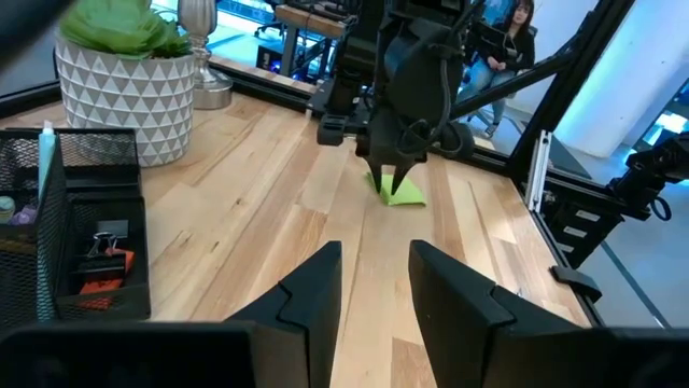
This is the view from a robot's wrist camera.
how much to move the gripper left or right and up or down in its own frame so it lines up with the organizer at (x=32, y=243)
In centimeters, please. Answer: The in-plane displacement from the gripper axis to the organizer at (x=32, y=243) amounts to 18.2 centimeters left and 3.3 centimeters down.
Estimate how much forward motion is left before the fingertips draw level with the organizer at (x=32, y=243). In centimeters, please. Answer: The approach depth from the fingertips to the organizer at (x=32, y=243) is about 7.1 centimeters.
